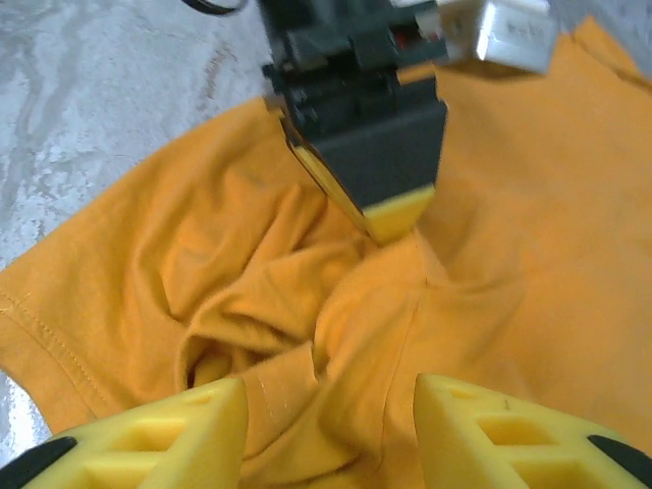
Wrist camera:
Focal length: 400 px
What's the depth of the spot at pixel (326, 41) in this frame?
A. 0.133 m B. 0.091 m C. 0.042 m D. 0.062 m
A
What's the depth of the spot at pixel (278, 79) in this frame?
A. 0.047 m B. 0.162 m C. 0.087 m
B
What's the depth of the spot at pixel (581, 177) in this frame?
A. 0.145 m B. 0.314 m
B
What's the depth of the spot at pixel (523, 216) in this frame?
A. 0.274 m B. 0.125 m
A
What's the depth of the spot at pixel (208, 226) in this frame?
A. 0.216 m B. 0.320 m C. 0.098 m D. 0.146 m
A
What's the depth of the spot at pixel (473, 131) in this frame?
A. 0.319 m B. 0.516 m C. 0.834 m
A
